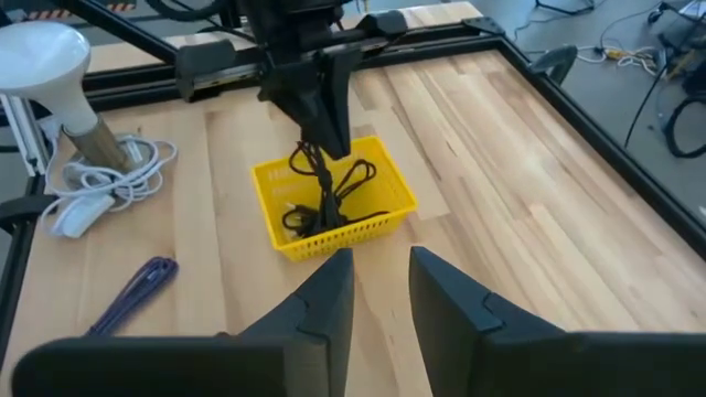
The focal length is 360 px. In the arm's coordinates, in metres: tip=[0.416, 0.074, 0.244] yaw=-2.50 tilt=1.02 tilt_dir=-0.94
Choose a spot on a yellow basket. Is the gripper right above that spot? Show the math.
Yellow basket: pixel (279, 180)
Going straight down, the gripper lands: below the picture
Gap right in the picture ≈ -0.091 m
Gap up in the picture ≈ 0.223 m
Picture right, in the arm's axes = (cos(yaw), sin(yaw)) = (cos(-2.50), sin(-2.50)) = (-0.801, -0.598)
Picture up, in the arm's axes = (-sin(yaw), cos(yaw)) = (0.598, -0.801)
Move = gap right × picture right + gap up × picture up = -0.091 × (-0.801, -0.598) + 0.223 × (0.598, -0.801) = (0.206, -0.124) m
Target = tip + move = (0.416, 0.074) + (0.206, -0.124) = (0.622, -0.050) m
Distance to move = √(0.206² + (-0.124)²) = 0.240 m
Lined up (within 0.02 m)? 0.240 ≥ 0.02, so no
